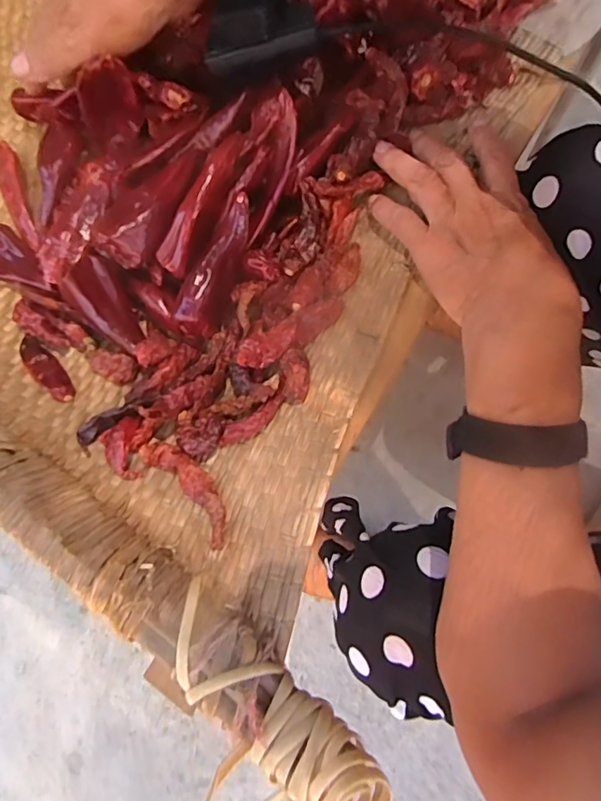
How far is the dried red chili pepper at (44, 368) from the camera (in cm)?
32.8
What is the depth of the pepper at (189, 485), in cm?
28.5
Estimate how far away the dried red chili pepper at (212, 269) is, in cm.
32.0
